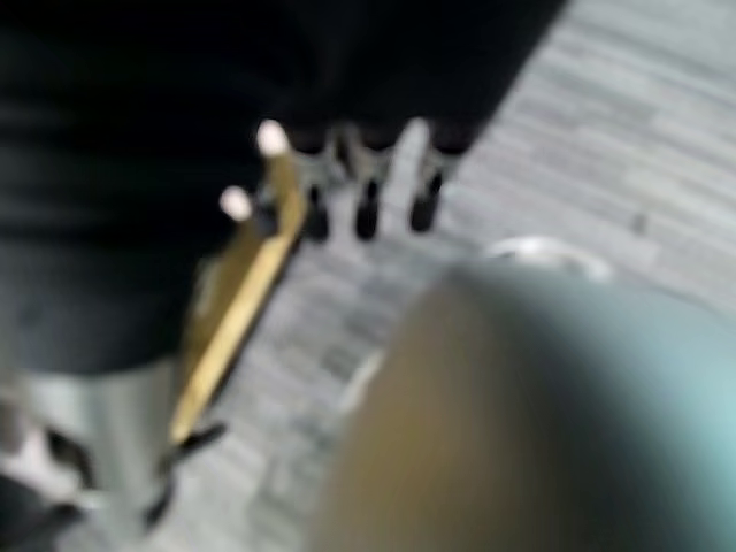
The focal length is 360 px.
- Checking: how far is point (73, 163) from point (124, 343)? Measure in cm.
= 6.8
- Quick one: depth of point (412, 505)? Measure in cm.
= 11.8
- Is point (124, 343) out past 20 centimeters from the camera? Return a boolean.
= False
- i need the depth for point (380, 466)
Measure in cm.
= 14.1
